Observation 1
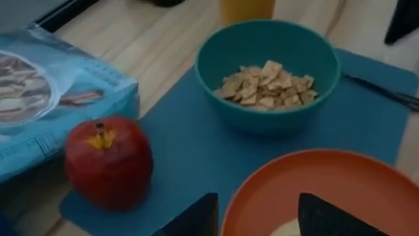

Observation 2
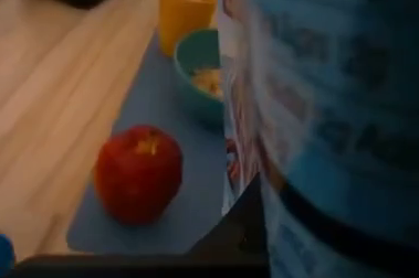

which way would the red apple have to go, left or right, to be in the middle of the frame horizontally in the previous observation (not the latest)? right
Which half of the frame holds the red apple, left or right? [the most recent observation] left
